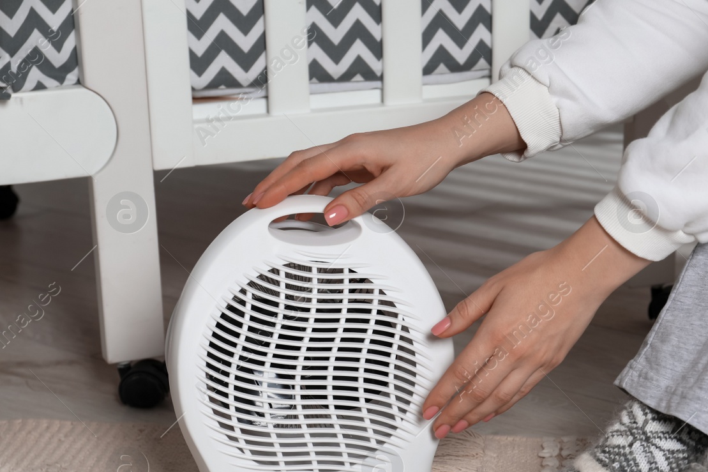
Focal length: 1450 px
Q1. For a two-finger grasp, how wide is the heater grille?
A1. 15.6 centimetres

Q2. Guess how far the sweater sleeve cuff at column 528, row 112 is from the lens.
A2. 116.7 centimetres

Q3. Find the distance between the white electric fan heater and the camera.
A3. 109.4 centimetres

Q4. how far is the white electric fan heater at column 308, row 376 from the sweater sleeve cuff at column 528, row 112 in real life
A4. 27.8 centimetres

